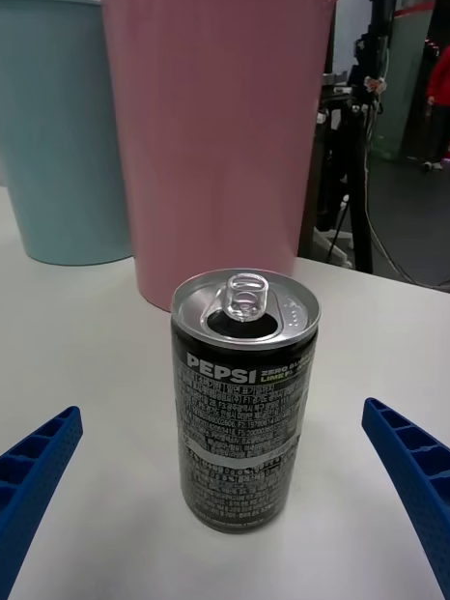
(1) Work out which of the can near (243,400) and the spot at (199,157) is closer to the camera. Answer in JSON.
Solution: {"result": "can near (243,400)"}
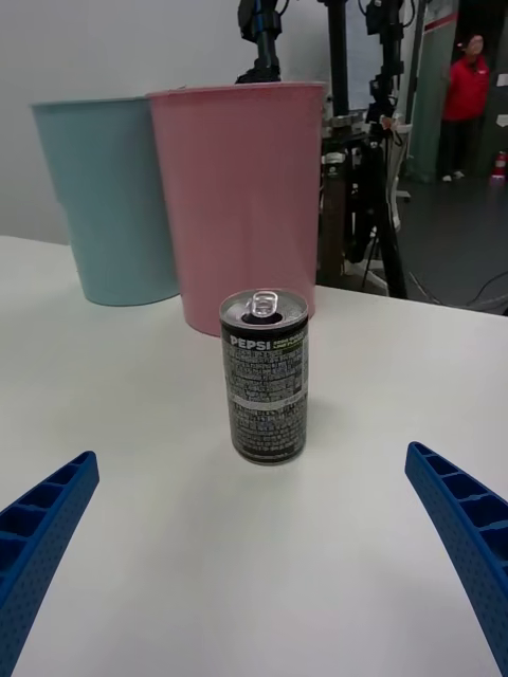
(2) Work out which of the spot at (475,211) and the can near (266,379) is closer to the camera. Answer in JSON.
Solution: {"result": "can near (266,379)"}
